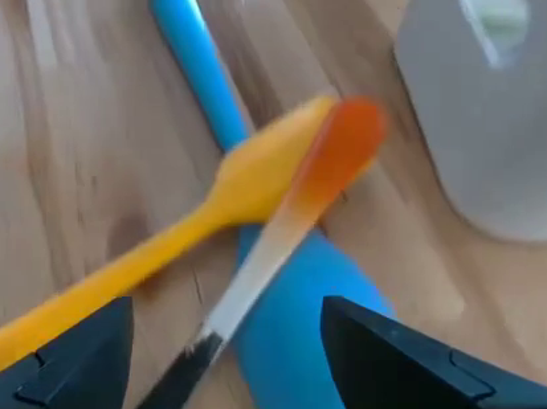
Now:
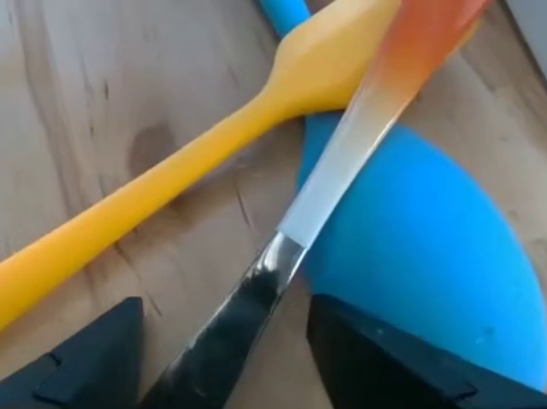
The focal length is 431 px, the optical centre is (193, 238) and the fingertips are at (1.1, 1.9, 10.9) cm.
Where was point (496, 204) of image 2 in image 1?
[390, 301]
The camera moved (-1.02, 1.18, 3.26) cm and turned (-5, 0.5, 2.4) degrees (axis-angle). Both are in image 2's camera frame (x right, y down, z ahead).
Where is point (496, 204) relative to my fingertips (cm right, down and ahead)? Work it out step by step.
Match in image 1: (390, 301)
Lens distortion: small
With the camera's turn undone = (390, 301) rotated by (5, -0.5, -2.4) degrees = (386, 255)
Disparity in x = 386 − 496 = -110 px
Pixels from centre = 386 − 193 = 193 px
Depth = (focal length × move right − pixels from centre × move ahead) ÷ disparity = (431 × (-1.02) − 193 × 3.26) ÷ (-110) = (-439.62 − 629.18) ÷ (-110) = -1068.8 ÷ (-110) = 9.7 cm
Right of the camera = (x − centre x) × depth ÷ focal length = (496 − 193) × 9.7 ÷ 431 = 6.8 cm
Down from the camera = (y − centre y) × depth ÷ focal length = (204 − 238) × 9.7 ÷ 431 = -0.8 cm
Offset = (right, down, depth) − fingertips = (6.8, -0.8, 9.7) − (1.1, 1.9, 10.9) = (5.7, -2.7, -1.2) cm
If I closed now, would that point be between the fingertips? no
